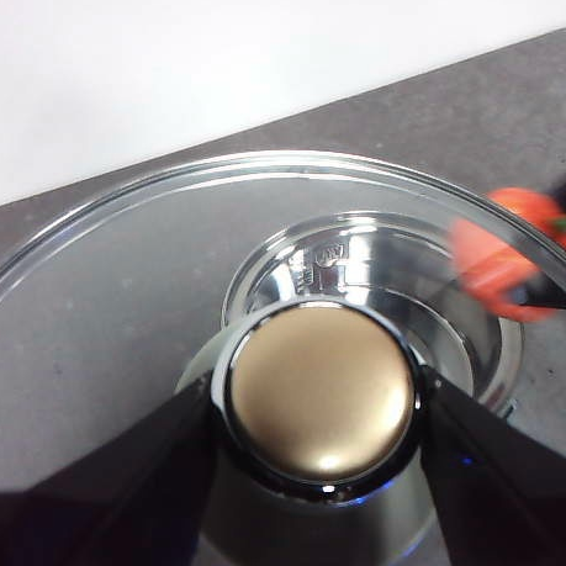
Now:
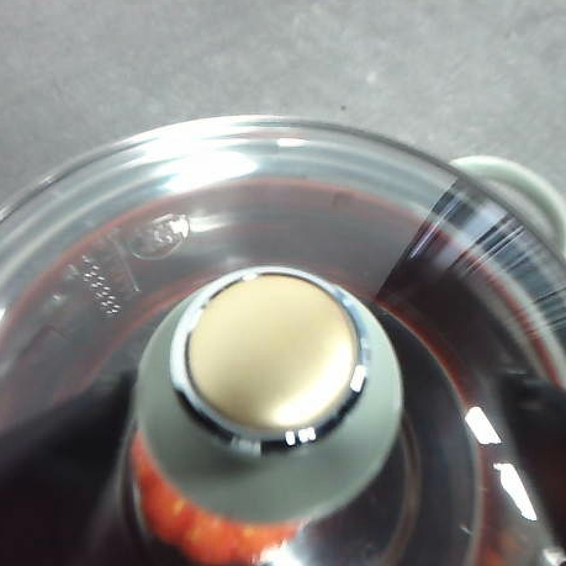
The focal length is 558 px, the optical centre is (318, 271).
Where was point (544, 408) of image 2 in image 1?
on the gripper
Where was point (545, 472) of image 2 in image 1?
on the gripper
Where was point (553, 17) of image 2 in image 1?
out of view
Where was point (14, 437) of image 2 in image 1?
on the gripper
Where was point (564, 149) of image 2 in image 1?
out of view
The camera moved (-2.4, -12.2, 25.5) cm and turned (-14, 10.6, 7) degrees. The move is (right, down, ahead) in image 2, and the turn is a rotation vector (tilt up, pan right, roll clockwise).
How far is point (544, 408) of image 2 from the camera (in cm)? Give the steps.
Match in image 1: it moves with the camera, so can't triangulate
Depth ~ 11.1 cm
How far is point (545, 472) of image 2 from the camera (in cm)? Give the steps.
Match in image 1: it moves with the camera, so can't triangulate
Depth ~ 11.3 cm
